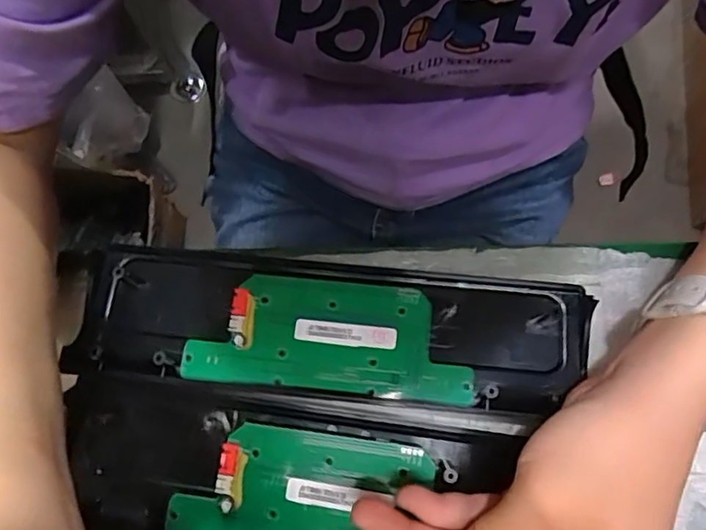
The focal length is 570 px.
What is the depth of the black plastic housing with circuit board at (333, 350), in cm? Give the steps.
Endpoints: (83, 306), (587, 350)
Physical size ≈ 24.9 cm
Size in pixels = sqrt((587 - 83)^2 + (350 - 306)^2) = 506 px
Distance = focal length * physical size / size in pixels = 570 * 24.9 / 506 = 28.0 cm
